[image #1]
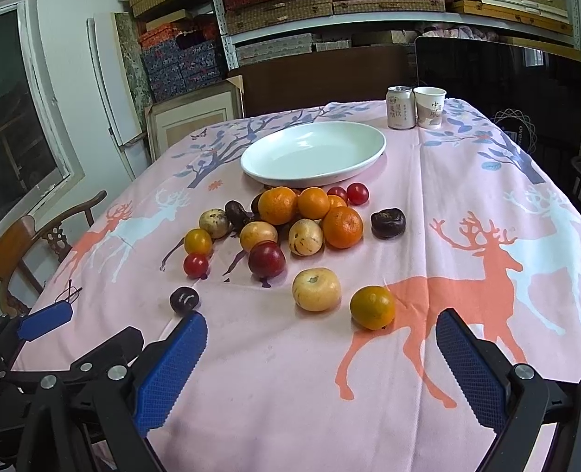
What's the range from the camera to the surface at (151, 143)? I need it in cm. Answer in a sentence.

Seen from the camera, the surface at (151, 143) lies at a depth of 151.6 cm.

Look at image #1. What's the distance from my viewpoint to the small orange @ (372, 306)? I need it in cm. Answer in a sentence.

Relative to the camera, the small orange @ (372, 306) sits at a depth of 21.8 cm.

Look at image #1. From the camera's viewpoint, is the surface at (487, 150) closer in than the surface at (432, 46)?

Yep

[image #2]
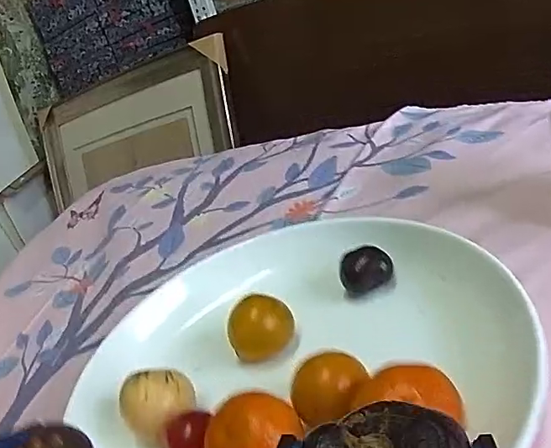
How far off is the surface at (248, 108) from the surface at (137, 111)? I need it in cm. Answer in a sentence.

The distance of the surface at (137, 111) from the surface at (248, 108) is about 30.5 cm.

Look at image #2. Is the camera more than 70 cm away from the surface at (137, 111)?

Yep

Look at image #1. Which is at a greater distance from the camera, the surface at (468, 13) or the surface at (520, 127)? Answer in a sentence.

Of the surface at (468, 13) and the surface at (520, 127), the one farther from the camera is the surface at (520, 127).

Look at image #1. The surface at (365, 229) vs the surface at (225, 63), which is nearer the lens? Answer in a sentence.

Between the surface at (365, 229) and the surface at (225, 63), the one that comes first in depth is the surface at (365, 229).

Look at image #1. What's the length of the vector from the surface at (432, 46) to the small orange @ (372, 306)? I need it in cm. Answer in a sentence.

distance from the surface at (432, 46) to the small orange @ (372, 306) is roughly 124.5 cm

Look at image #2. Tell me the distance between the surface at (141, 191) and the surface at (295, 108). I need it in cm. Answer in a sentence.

distance from the surface at (141, 191) to the surface at (295, 108) is roughly 64.1 cm

